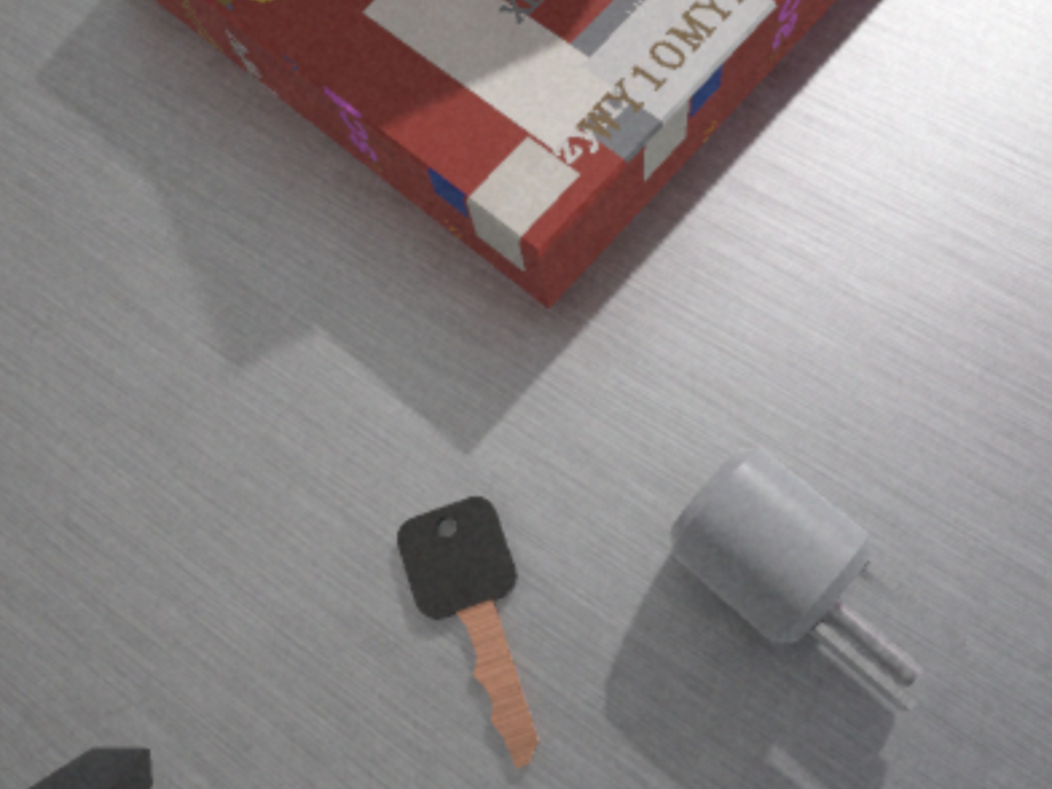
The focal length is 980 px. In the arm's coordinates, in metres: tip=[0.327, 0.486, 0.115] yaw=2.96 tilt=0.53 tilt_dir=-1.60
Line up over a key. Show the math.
Key: at (470, 594)
Spot straight below the gripper: (622, 755)
Offset right in the picture ≈ -0.027 m
Offset up in the picture ≈ 0.027 m
Picture right, in the arm's axes = (cos(yaw), sin(yaw)) = (cos(2.96), sin(2.96)) = (-0.984, 0.181)
Picture up, in the arm's axes = (-sin(yaw), cos(yaw)) = (-0.181, -0.984)
Move = offset right × picture right + offset up × picture up = -0.027 × (-0.984, 0.181) + 0.027 × (-0.181, -0.984) = (0.022, -0.031) m
New position = tip + move = (0.327, 0.486) + (0.022, -0.031) = (0.349, 0.455) m
Distance to move = √(0.022² + (-0.031)²) = 0.038 m
Lined up before moving (within 0.02 m)? 0.038 ≥ 0.02, so no
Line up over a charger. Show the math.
Charger: at (798, 567)
Spot straight below the gripper: (622, 755)
Offset right in the picture ≈ 0.027 m
Offset up in the picture ≈ 0.028 m
Picture right, in the arm's axes = (cos(yaw), sin(yaw)) = (cos(2.96), sin(2.96)) = (-0.984, 0.181)
Picture up, in the arm's axes = (-sin(yaw), cos(yaw)) = (-0.181, -0.984)
Move = offset right × picture right + offset up × picture up = 0.027 × (-0.984, 0.181) + 0.028 × (-0.181, -0.984) = (-0.032, -0.023) m
New position = tip + move = (0.327, 0.486) + (-0.032, -0.023) = (0.295, 0.463) m
Distance to move = √((-0.032)² + (-0.023)²) = 0.039 m
Lined up before moving (within 0.02 m)? 0.039 ≥ 0.02, so no
